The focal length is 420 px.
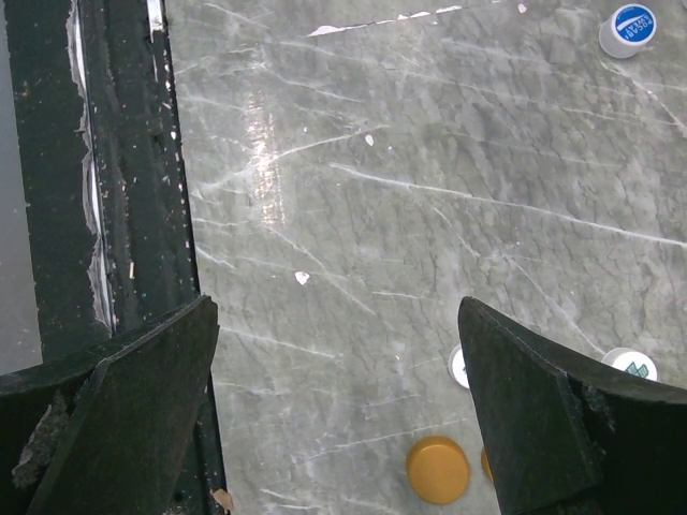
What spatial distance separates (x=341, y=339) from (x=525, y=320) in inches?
4.85

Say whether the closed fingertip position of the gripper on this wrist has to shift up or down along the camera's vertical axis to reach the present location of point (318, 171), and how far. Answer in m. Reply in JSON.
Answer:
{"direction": "up", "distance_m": 0.077}

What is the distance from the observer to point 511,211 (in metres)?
0.28

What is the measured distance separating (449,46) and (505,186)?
0.11 meters

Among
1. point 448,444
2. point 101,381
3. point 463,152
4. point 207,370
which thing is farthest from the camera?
point 463,152

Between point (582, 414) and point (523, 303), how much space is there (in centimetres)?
22.7

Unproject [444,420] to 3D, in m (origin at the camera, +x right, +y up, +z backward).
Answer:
(0.062, -0.109, -0.278)

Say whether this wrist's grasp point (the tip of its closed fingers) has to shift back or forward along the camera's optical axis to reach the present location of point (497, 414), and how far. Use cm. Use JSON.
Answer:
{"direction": "back", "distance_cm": 4.1}

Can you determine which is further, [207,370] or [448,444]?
[448,444]

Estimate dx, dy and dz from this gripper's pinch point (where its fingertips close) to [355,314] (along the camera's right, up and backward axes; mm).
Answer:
(8, -22, -137)

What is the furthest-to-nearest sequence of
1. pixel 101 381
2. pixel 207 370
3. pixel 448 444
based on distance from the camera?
pixel 448 444 → pixel 207 370 → pixel 101 381

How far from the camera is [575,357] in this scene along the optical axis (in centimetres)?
9.0

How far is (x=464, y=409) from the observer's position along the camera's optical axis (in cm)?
27.8

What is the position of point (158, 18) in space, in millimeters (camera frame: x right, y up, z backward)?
(-143, 175, -308)

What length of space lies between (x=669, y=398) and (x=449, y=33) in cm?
29.6

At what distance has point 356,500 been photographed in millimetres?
278

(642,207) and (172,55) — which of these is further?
(172,55)

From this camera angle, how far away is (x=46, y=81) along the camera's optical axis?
12.06 inches

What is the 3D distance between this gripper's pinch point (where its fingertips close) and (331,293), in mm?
140

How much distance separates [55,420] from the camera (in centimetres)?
7.0

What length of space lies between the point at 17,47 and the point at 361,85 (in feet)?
0.84

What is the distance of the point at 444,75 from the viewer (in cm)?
29.4

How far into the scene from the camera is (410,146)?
292 mm

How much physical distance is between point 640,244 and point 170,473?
0.988 feet

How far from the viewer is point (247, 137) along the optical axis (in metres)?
0.30

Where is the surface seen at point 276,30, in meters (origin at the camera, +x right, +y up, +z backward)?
(-0.054, 0.163, -0.304)
